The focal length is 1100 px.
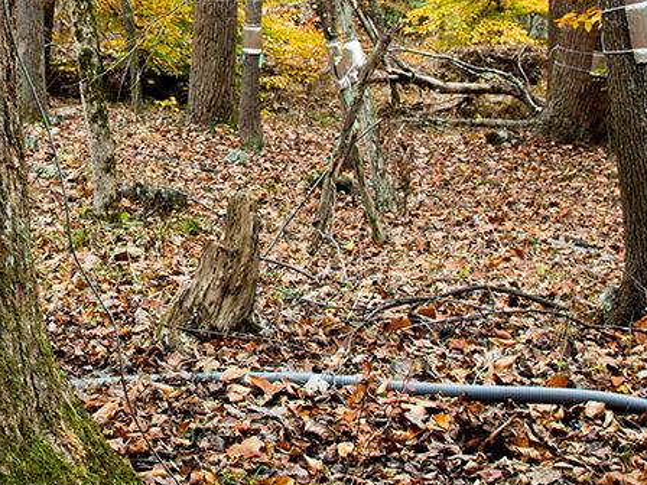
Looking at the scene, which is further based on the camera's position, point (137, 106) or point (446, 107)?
point (446, 107)

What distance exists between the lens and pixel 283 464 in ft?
12.5

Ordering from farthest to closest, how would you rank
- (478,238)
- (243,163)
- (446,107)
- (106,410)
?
(446,107) > (243,163) > (478,238) > (106,410)

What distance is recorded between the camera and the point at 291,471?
3756 mm

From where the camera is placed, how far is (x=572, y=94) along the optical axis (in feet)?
45.5

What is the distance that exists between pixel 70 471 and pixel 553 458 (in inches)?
78.0

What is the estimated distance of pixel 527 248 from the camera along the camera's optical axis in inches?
331

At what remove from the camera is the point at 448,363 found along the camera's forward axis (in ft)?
17.1

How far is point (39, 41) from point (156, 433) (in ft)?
34.3

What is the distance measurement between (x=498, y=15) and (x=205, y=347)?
13870 mm

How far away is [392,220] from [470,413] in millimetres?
4756

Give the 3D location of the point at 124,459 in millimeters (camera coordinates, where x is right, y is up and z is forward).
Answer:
(-577, -628, 3194)

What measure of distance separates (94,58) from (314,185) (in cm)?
183

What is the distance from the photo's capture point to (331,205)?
292 inches

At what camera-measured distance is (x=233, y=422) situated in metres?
4.15

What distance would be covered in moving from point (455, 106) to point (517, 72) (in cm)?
102

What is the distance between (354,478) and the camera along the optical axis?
12.4 feet

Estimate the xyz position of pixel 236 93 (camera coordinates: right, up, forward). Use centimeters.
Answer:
(-109, 185, 1366)

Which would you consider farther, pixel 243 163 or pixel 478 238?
pixel 243 163

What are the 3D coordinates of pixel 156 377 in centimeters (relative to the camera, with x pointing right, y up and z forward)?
(-70, -57, 463)

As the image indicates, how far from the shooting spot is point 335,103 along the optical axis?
1703 cm

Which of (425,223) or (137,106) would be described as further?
(137,106)

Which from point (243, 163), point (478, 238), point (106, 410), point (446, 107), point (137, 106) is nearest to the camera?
point (106, 410)
